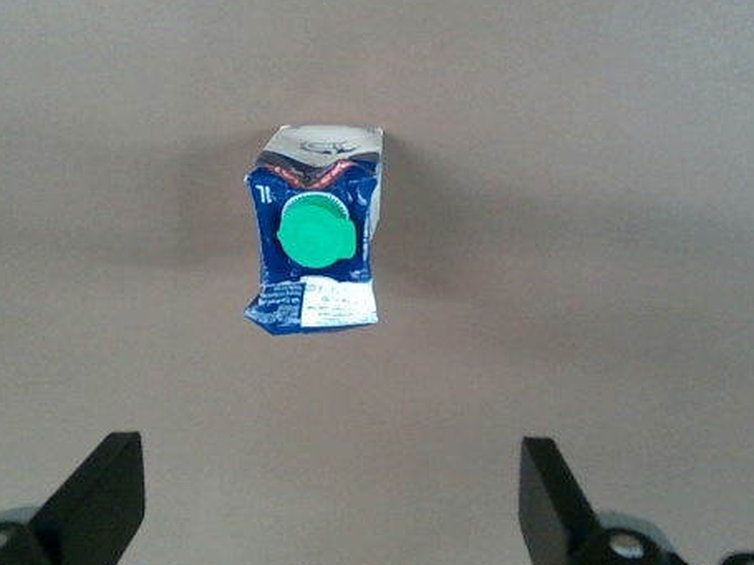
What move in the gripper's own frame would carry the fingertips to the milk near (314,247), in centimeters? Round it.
left 2, up 3, forward 15
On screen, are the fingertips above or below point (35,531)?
above
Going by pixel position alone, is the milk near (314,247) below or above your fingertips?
above
